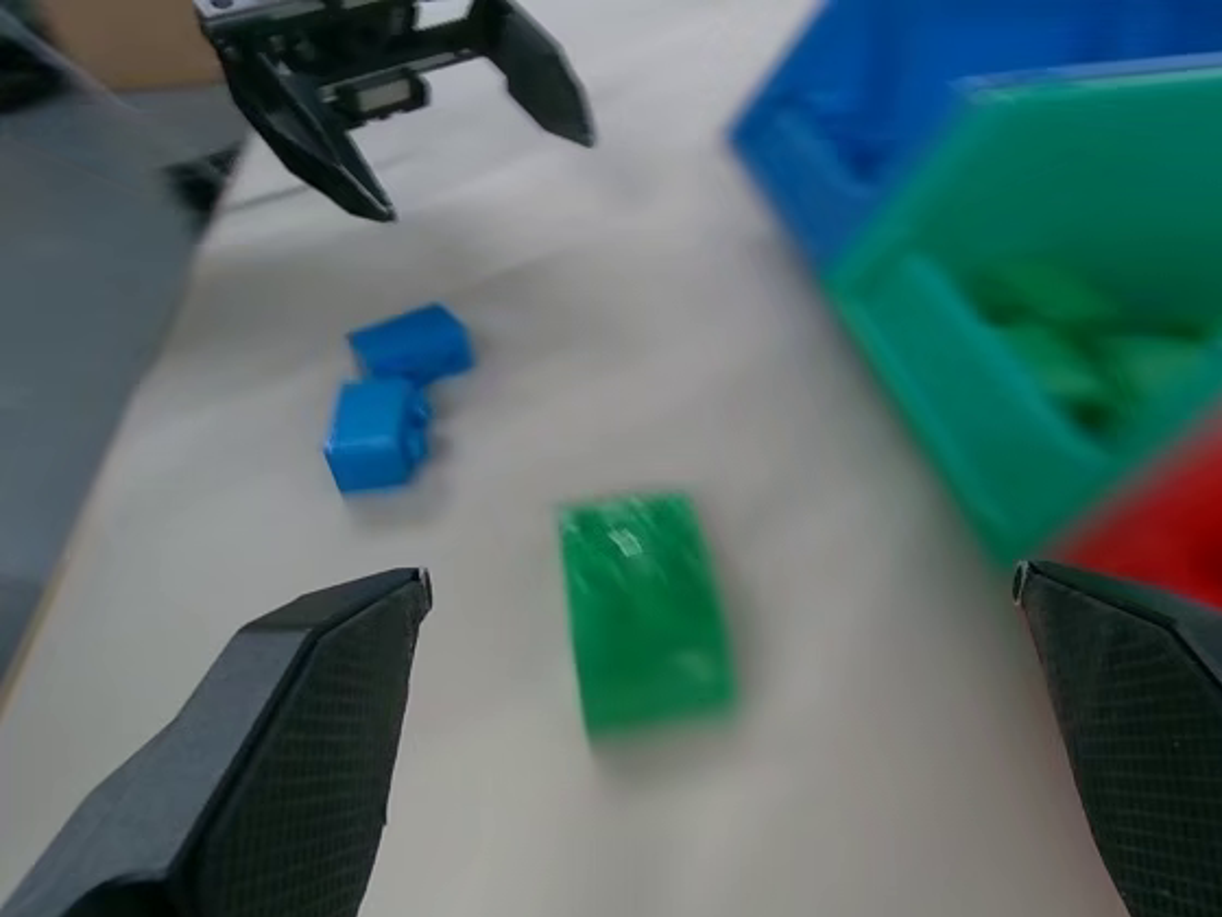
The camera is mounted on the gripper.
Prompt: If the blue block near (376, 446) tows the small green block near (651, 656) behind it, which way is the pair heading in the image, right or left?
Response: Left.

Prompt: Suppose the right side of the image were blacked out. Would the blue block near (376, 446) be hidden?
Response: No.

